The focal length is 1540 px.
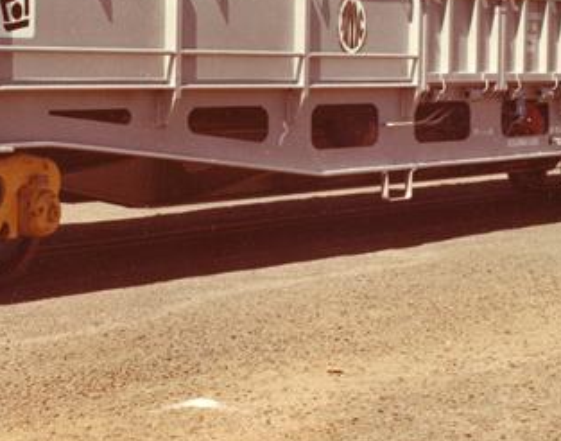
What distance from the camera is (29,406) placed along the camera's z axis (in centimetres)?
674

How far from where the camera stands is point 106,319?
8877mm

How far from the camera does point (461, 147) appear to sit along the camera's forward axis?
44.6 feet

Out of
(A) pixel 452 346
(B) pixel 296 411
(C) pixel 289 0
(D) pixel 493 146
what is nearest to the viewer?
(B) pixel 296 411

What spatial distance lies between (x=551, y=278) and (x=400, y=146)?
8.41ft

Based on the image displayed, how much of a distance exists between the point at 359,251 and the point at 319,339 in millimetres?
3842

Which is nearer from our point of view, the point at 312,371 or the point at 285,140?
the point at 312,371

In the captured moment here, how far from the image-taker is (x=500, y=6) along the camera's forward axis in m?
13.9

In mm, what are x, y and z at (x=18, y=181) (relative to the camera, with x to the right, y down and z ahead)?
(-1671, -242, 9762)

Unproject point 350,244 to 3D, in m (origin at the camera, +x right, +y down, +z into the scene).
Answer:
(0.56, 0.19, 12.60)

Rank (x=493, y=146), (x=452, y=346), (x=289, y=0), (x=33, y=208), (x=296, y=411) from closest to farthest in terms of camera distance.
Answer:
(x=296, y=411) → (x=452, y=346) → (x=33, y=208) → (x=289, y=0) → (x=493, y=146)

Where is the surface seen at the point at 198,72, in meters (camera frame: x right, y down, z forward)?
(-0.58, -1.04, 10.80)

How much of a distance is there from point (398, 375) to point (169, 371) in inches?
43.1

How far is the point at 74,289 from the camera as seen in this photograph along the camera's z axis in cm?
1008

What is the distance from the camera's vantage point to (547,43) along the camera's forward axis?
571 inches

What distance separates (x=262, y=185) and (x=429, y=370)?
190 inches

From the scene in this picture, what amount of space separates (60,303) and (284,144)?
9.26ft

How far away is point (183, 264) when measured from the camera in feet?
37.2

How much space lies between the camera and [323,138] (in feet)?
43.1

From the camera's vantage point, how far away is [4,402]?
6793 mm

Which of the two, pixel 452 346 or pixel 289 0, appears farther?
pixel 289 0

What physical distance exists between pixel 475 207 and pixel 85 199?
603 cm

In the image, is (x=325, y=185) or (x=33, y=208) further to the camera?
(x=325, y=185)
